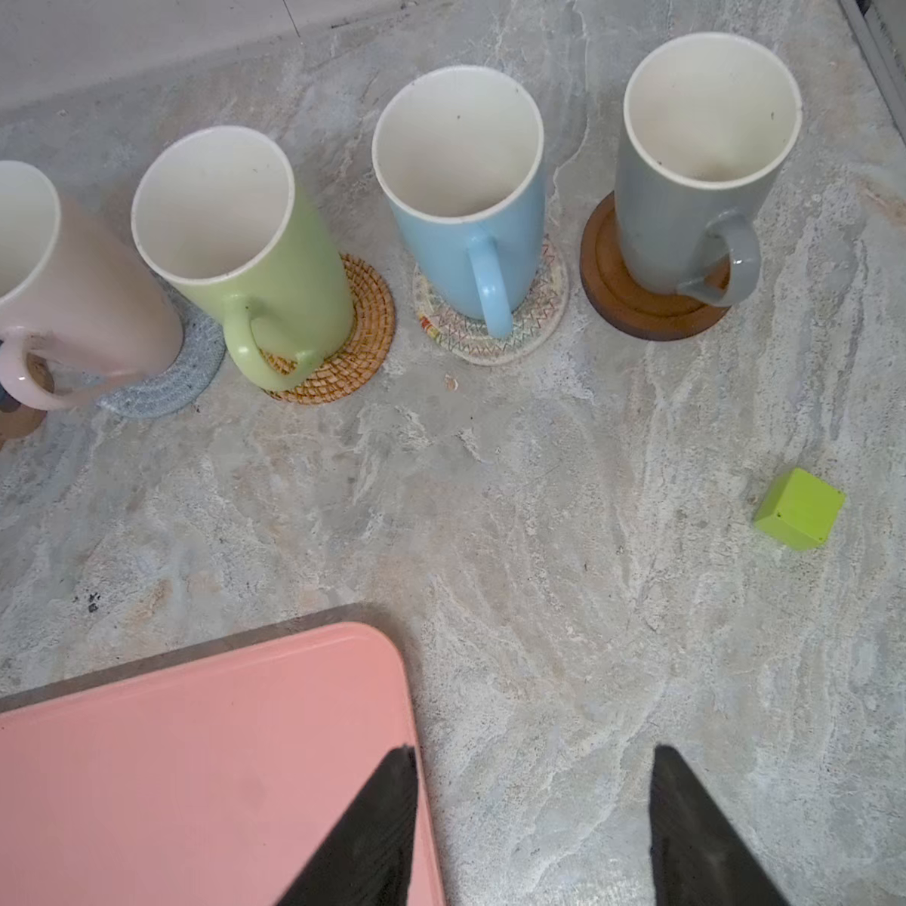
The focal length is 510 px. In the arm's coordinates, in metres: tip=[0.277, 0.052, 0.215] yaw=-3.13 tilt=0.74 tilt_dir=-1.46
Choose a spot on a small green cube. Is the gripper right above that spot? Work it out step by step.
Small green cube: pixel (796, 514)
Where the gripper would land: (559, 678)
Gap right in the picture ≈ 0.129 m
Gap up in the picture ≈ 0.083 m
Picture right, in the arm's axes = (cos(yaw), sin(yaw)) = (cos(-3.13), sin(-3.13)) = (-1.000, -0.012)
Picture up, in the arm's axes = (-sin(yaw), cos(yaw)) = (0.012, -1.000)
Move = gap right · picture right + gap up · picture up = 0.129 · (-1.000, -0.012) + 0.083 · (0.012, -1.000) = (-0.128, -0.085) m
New position = tip + move = (0.277, 0.052) + (-0.128, -0.085) = (0.149, -0.033) m
Length of the move = √((-0.128)² + (-0.085)²) = 0.154 m
Lined up (within 0.02 m)? 0.154 ≥ 0.02, so no
